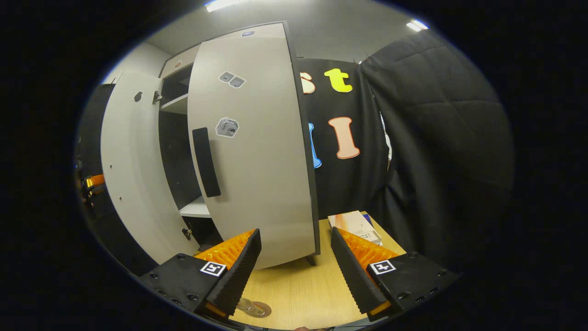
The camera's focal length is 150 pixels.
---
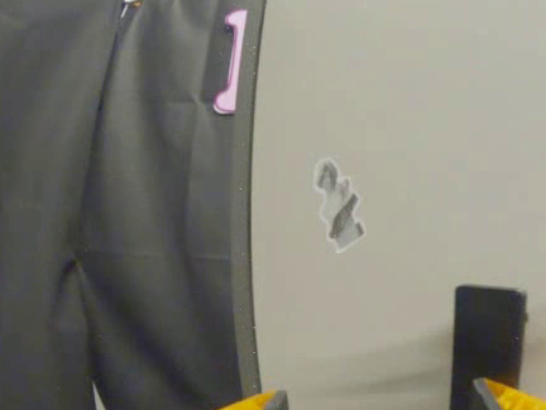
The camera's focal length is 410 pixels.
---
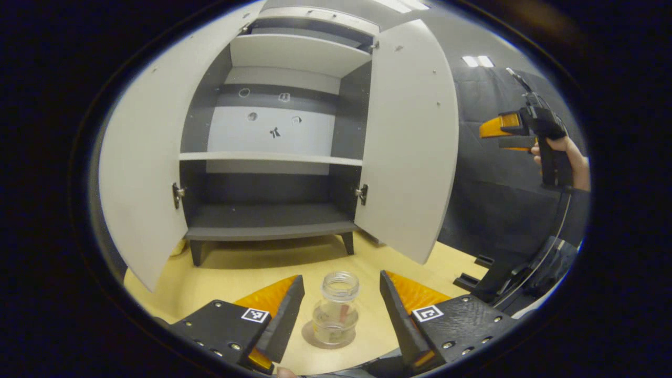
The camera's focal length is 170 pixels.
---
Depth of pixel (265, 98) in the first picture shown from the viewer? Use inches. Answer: 12.3
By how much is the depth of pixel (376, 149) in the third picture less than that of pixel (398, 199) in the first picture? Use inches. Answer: 15.8
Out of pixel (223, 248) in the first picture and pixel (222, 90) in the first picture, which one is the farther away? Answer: pixel (222, 90) in the first picture
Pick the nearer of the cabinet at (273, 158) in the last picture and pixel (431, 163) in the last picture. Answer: pixel (431, 163) in the last picture
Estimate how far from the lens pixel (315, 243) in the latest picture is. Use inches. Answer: 22.5
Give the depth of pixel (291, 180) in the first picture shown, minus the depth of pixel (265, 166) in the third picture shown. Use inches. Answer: -8.8
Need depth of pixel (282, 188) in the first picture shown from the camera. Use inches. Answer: 14.6
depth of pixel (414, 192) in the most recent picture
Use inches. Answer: 12.0
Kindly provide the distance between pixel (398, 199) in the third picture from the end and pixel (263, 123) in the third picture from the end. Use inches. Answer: 39.0
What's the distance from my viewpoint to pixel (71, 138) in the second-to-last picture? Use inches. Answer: 36.4
